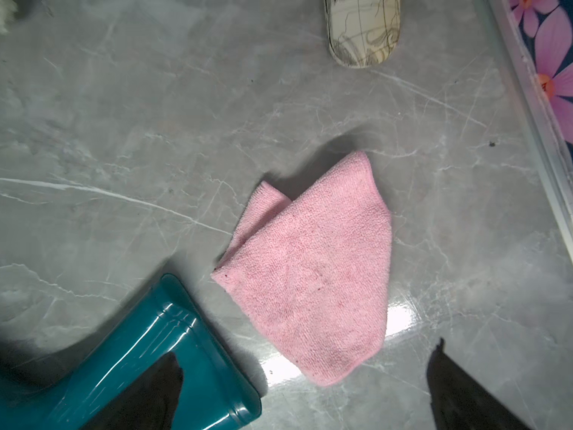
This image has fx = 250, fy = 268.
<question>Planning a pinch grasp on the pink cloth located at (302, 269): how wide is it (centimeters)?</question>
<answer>16.1</answer>
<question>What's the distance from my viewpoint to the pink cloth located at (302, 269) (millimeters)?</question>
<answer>228</answer>
